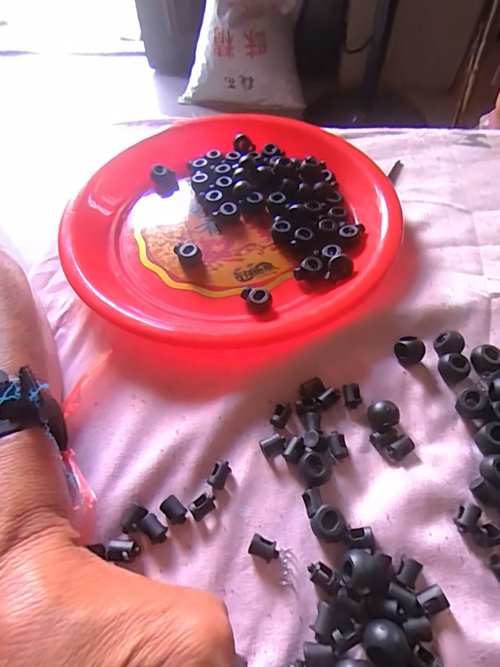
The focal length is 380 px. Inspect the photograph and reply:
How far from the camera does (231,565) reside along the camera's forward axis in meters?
0.191

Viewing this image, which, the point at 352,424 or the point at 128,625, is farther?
the point at 352,424

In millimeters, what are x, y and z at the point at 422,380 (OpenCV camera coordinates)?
(109, 30, 239)

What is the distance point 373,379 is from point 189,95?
138.0 centimetres

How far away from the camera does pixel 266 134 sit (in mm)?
356

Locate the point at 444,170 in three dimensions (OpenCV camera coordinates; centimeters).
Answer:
(18.1, -15.1, 35.3)

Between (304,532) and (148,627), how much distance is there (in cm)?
9.7

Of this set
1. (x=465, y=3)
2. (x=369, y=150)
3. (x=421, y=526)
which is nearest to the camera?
(x=421, y=526)

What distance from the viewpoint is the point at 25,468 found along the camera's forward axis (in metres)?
0.160

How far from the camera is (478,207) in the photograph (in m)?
0.324

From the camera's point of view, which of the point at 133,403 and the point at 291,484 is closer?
the point at 291,484

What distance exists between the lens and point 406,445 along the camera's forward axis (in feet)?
0.705

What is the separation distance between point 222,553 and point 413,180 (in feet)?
1.103

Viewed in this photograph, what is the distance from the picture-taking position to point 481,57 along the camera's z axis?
62.5 centimetres

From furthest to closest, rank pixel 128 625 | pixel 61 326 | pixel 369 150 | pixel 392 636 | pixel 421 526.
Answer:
1. pixel 369 150
2. pixel 61 326
3. pixel 421 526
4. pixel 392 636
5. pixel 128 625

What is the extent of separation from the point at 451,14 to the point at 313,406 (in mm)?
1680

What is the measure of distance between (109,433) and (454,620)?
7.85 inches

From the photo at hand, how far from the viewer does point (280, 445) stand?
220mm

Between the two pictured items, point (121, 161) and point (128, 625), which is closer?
point (128, 625)

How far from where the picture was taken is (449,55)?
1416 millimetres

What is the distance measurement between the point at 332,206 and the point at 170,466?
0.770ft

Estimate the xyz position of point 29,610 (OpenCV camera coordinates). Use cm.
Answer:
(-6.9, 8.6, 11.8)

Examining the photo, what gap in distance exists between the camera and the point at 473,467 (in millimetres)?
210
